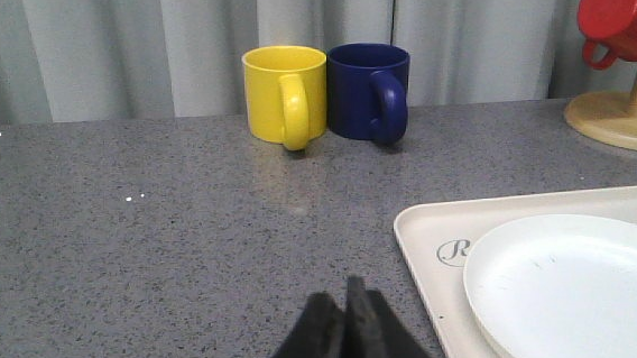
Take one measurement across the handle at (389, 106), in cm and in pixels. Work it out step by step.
Actual size ≈ 7.2 cm
Endpoints: (389, 71), (389, 144)
Apparent size = 144 − 71 = 73 px
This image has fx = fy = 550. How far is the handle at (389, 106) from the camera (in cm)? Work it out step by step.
Distance from the camera = focal length × actual size ÷ apparent size = 550 × 7.2 ÷ 73 = 54.2 cm
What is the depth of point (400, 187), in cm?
50.4
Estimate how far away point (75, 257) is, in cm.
41.5
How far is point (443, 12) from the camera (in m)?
0.634
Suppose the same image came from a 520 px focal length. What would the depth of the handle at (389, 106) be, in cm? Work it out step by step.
Distance from the camera = focal length × actual size ÷ apparent size = 520 × 7.2 ÷ 73 = 51.3 cm
